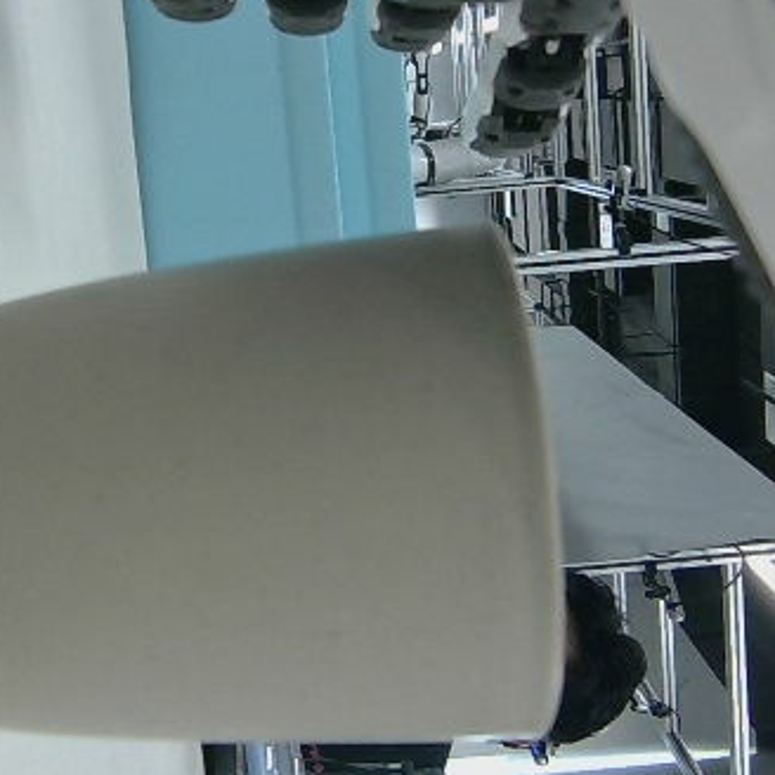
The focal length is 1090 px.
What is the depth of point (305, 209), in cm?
47.8
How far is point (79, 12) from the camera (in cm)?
38.6
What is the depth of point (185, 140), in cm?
47.9
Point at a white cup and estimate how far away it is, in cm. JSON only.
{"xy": [228, 502], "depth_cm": 13.0}
